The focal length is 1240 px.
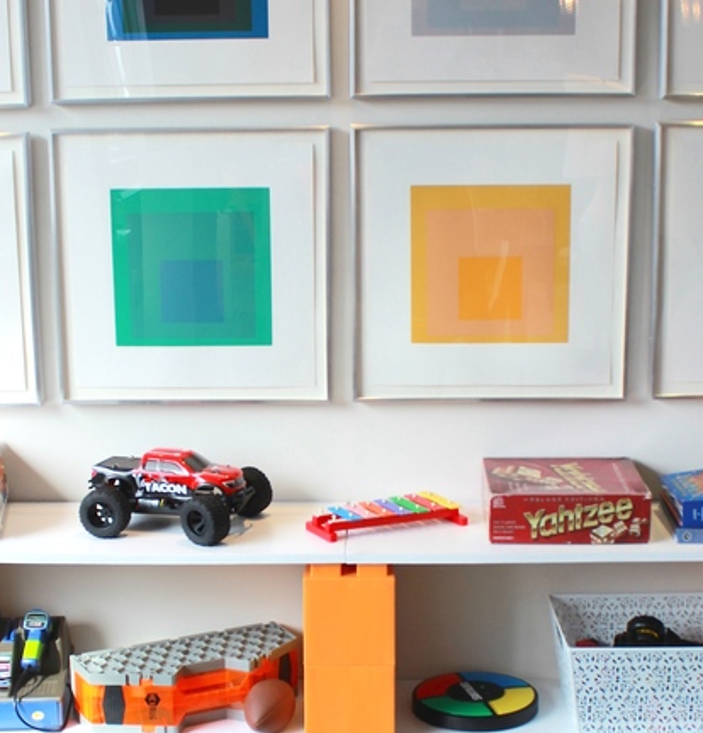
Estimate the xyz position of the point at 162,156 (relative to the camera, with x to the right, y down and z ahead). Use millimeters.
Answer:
(-350, -387, 2304)

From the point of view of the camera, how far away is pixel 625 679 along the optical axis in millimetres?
2191

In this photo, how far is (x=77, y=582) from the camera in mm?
2469

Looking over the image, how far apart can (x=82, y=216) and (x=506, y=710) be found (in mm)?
1209

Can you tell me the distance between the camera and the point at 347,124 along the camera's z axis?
90.2 inches

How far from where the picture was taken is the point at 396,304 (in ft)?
7.67

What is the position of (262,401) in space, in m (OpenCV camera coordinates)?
(-0.17, 0.07, 2.37)

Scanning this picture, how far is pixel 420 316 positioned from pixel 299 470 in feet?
1.26

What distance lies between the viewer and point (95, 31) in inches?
89.4

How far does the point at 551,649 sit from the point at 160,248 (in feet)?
3.62

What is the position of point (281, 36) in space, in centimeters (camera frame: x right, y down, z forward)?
(-13, -60, 225)

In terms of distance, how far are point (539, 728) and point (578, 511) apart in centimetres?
43

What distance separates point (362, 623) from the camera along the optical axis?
215cm

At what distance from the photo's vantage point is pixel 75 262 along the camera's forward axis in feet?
7.71

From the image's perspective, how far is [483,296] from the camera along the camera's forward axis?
233 centimetres

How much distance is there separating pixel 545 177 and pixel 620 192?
0.46ft

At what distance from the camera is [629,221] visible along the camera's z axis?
7.55 ft

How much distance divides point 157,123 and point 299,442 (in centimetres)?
66
